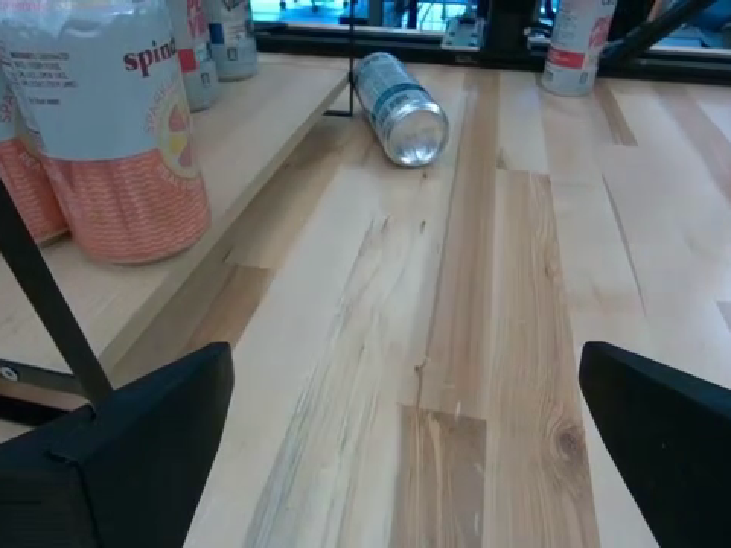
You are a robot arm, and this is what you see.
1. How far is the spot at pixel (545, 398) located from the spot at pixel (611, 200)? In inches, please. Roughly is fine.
~9 in
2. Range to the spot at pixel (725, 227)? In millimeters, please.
~376 mm
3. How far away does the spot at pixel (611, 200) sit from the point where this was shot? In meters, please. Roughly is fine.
~0.40 m
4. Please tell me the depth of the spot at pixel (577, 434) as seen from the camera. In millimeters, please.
~233 mm
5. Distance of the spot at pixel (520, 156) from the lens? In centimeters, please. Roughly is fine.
~46 cm
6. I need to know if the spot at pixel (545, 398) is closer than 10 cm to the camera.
No
